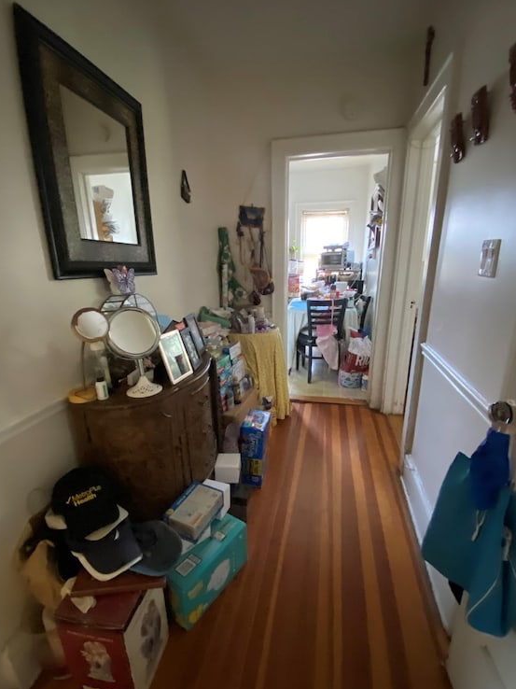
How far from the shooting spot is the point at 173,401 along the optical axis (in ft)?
4.04

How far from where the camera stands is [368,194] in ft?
16.5

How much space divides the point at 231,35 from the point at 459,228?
1.80m

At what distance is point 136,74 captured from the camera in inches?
64.5

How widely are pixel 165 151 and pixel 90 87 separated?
617mm

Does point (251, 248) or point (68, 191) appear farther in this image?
point (251, 248)

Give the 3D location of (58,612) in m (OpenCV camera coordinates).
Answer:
(-0.59, 0.80, 0.89)

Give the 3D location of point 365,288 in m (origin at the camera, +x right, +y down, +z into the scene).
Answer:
(1.48, -0.74, 4.32)

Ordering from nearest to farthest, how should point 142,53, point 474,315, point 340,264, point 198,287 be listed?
point 474,315 < point 142,53 < point 198,287 < point 340,264

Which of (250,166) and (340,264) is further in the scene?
(340,264)

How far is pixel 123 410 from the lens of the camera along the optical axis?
1.13 meters

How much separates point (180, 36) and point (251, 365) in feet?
6.74

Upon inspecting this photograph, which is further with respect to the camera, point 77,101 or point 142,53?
point 142,53

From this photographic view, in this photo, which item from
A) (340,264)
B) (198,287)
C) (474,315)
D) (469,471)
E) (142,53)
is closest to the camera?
(469,471)

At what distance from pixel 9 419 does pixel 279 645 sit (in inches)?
47.7

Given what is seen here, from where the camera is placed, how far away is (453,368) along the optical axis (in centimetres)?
123

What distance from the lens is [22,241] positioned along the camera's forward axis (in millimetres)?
1044

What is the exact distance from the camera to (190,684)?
96 cm

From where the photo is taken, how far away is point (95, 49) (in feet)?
4.50

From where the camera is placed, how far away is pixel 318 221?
17.7 feet

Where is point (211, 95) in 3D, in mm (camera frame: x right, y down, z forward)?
(-346, -1840, 2439)

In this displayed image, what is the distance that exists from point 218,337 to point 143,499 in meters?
1.10

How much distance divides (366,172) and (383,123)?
3006 millimetres
